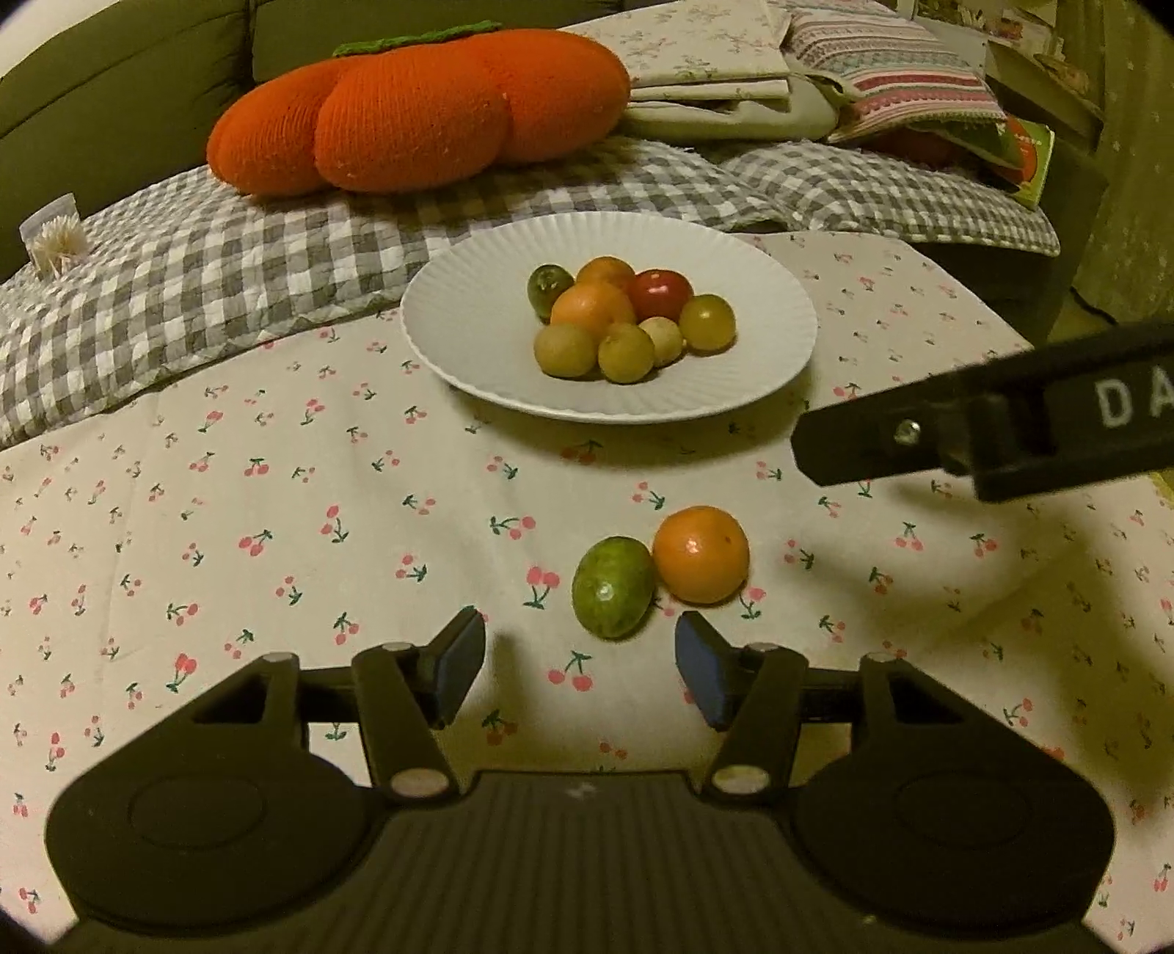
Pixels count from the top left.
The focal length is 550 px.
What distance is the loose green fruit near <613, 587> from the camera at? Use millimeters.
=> Approx. 174 millimeters.
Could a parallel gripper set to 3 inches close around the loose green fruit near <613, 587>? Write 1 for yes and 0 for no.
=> 1
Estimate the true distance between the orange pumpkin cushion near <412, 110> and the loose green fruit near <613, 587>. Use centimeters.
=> Approx. 30.0 centimeters.
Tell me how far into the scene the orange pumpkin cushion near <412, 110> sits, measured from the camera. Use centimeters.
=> Approx. 26.2 centimeters.
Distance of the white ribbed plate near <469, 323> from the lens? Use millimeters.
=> Approx. 270 millimeters.
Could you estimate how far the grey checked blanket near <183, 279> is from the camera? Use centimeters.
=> Approx. 27.5 centimeters.
